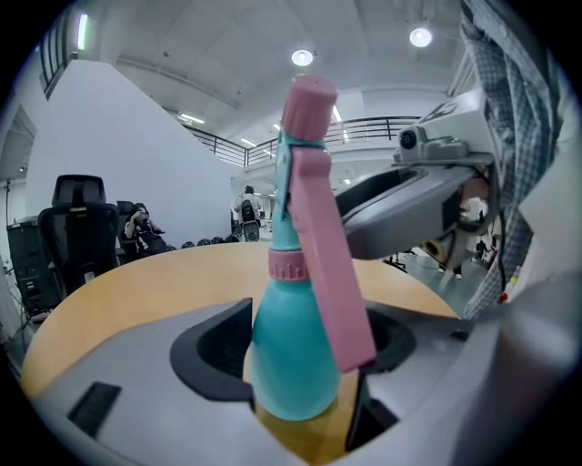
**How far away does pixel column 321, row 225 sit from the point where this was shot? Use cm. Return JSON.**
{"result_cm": 5.1}

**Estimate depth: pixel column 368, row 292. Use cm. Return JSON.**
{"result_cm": 26.8}

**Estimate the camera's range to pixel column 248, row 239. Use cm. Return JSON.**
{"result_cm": 251.0}

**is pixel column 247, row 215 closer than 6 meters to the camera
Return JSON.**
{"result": true}

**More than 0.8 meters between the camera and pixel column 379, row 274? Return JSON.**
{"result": false}

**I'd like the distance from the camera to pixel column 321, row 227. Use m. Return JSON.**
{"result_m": 0.051}

